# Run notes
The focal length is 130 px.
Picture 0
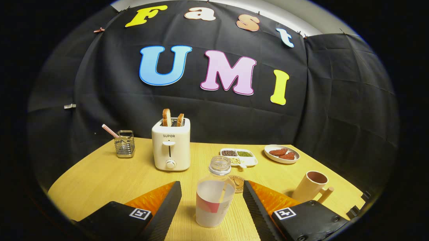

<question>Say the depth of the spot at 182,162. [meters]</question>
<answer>0.366 meters</answer>
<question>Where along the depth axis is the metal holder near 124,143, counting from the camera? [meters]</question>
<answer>0.378 meters</answer>
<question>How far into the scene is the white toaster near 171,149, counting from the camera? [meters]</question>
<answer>0.344 meters</answer>
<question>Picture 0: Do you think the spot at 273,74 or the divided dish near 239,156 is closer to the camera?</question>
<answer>The divided dish near 239,156</answer>
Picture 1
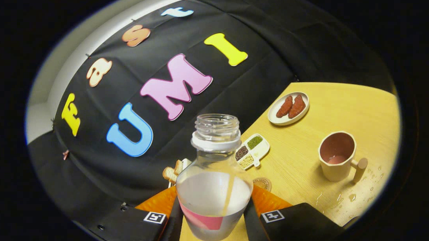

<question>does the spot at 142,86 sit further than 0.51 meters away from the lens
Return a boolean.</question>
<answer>True</answer>
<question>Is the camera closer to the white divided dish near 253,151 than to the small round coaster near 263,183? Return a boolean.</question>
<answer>False</answer>
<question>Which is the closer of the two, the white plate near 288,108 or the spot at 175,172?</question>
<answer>The spot at 175,172</answer>
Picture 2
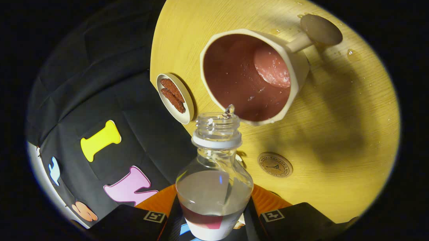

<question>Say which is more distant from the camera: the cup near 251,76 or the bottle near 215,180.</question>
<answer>The cup</answer>
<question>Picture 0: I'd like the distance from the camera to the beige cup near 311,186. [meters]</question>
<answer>0.204 meters</answer>
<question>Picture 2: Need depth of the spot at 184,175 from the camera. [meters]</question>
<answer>0.091 meters</answer>
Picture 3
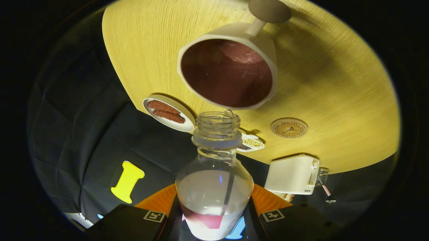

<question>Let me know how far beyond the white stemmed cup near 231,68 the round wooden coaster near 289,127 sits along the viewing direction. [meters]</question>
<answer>0.119 meters</answer>
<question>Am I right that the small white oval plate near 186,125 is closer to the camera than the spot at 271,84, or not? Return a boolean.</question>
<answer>False</answer>
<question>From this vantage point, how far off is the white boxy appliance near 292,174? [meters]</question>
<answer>0.319 meters</answer>
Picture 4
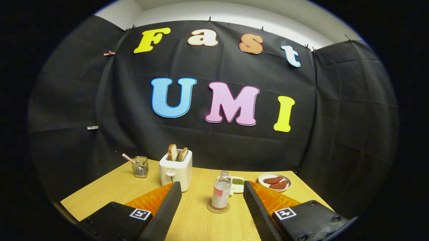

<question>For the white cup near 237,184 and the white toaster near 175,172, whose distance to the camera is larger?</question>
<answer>The white cup</answer>
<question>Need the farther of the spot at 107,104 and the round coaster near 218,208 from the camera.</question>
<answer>The spot at 107,104</answer>
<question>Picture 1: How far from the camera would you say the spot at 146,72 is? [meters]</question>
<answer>0.637 meters</answer>
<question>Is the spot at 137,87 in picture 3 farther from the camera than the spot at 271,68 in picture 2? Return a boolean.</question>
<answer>True</answer>
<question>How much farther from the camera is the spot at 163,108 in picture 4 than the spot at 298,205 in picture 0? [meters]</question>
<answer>0.721 meters</answer>
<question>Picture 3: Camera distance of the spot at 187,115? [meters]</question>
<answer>0.365 meters</answer>
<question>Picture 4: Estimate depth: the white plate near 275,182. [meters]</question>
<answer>0.552 meters</answer>
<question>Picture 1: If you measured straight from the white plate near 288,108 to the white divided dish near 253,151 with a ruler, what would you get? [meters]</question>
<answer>0.263 meters</answer>
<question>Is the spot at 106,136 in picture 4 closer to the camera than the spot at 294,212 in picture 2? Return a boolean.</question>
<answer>False</answer>
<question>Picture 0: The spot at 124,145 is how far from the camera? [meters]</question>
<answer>0.379 meters</answer>
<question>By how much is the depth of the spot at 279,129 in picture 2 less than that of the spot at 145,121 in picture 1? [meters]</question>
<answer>0.450 meters</answer>
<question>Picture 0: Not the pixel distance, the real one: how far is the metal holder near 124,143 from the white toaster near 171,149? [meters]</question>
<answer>0.204 meters</answer>
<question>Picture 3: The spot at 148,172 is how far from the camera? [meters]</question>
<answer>0.571 meters</answer>
